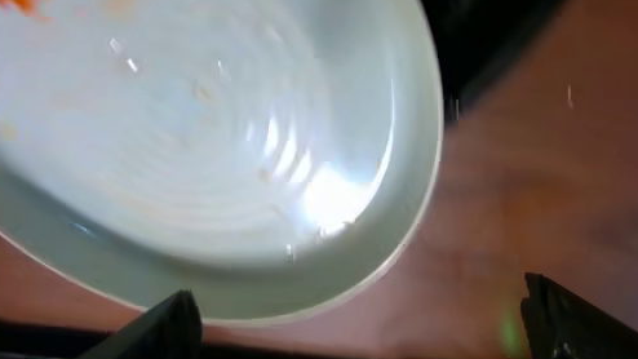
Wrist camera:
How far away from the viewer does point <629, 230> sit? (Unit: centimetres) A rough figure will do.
19 cm.
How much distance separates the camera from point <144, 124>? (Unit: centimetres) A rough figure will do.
17 cm.
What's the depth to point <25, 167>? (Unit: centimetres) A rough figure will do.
19 cm.
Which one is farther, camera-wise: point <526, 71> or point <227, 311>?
Point <227, 311>.
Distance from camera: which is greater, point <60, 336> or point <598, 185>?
Point <60, 336>.
